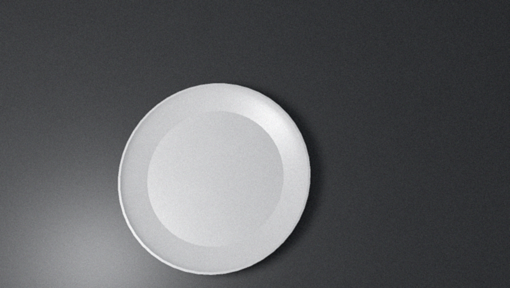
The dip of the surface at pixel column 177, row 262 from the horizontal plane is 33 degrees.
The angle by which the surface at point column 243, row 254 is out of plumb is 67 degrees.
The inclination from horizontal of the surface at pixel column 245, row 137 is 0 degrees.
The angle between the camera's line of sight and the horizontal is 73 degrees.
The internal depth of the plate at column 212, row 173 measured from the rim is 0.013 metres.
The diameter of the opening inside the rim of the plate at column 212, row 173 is 0.207 metres.
